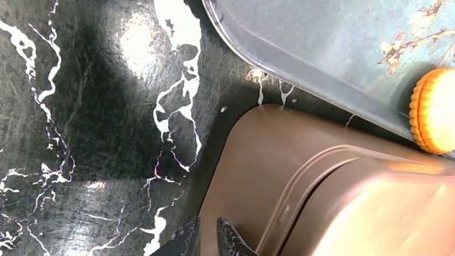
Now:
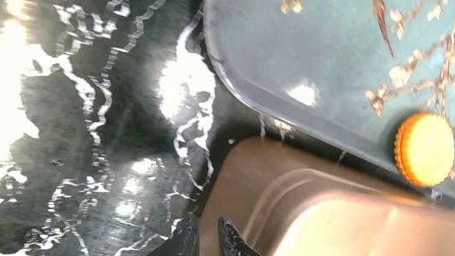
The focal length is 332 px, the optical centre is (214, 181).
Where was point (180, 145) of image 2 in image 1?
[159, 117]
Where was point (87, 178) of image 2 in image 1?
[41, 165]
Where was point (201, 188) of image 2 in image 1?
[188, 169]
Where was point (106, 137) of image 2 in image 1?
[61, 110]
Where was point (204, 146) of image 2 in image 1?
[189, 117]
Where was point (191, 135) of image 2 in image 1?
[173, 104]
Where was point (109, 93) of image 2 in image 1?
[57, 49]
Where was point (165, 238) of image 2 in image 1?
[148, 231]
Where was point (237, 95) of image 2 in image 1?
[235, 49]
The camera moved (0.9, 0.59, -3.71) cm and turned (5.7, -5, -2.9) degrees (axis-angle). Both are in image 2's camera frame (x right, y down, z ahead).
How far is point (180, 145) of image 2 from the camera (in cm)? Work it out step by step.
In image 1: (159, 117)
Lens distortion: small
Without the rotation = (159, 117) rotated by (-5.7, 5, 2.9) degrees = (191, 149)
Disparity in x = 191 − 180 = 11 px
Pixels from centre = 191 − 214 = -23 px
Depth = (focal length × move right − pixels from centre × move ahead) / disparity = (332 × 0.9 − (-23) × (-3.71)) / 11 = (298.8 − 85.33) / 11 = 213.47 / 11 = 19.4 cm
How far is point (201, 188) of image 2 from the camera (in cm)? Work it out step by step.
In image 1: (188, 169)
Lens distortion: small
Without the rotation = (188, 169) rotated by (-5.7, 5, 2.9) degrees = (217, 201)
Disparity in x = 217 − 201 = 16 px
Pixels from centre = 217 − 214 = 3 px
Depth = (focal length × move right − pixels from centre × move ahead) / disparity = (332 × 0.9 − 3 × (-3.71)) / 16 = (298.8 − (-11.13)) / 16 = 309.93 / 16 = 19.4 cm
